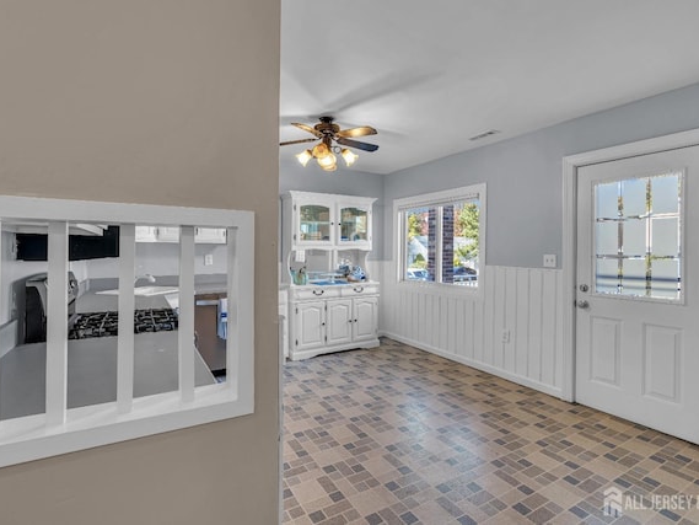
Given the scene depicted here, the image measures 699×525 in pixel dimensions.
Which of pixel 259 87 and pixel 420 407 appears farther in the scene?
pixel 420 407

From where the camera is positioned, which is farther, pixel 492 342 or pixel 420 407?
pixel 492 342

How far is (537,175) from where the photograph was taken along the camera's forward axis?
335cm

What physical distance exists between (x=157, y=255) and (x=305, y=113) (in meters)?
2.30

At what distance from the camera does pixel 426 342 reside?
179 inches

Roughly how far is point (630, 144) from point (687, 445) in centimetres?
211

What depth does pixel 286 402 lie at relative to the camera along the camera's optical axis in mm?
2976

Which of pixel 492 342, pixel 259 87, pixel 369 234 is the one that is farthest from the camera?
pixel 369 234

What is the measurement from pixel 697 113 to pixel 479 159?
67.9 inches

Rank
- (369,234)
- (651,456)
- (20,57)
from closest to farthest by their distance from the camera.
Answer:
1. (20,57)
2. (651,456)
3. (369,234)

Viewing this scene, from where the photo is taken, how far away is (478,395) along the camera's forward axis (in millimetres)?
3188

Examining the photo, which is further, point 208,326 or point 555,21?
point 208,326

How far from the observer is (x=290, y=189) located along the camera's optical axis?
447 centimetres

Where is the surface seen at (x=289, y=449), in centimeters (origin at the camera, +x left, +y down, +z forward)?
(39, 121, 229)

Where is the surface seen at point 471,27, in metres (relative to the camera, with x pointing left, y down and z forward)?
(-0.62, -1.21, 1.85)

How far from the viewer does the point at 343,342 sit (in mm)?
4468

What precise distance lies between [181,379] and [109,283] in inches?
130

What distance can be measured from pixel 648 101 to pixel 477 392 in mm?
2627

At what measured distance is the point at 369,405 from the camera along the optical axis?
2954 mm

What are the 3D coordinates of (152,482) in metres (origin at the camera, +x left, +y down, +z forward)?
(0.45, 0.51, 0.81)

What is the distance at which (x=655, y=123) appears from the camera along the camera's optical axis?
2.62 metres

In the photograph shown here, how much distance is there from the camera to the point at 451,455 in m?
2.24

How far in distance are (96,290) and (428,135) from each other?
3546 millimetres
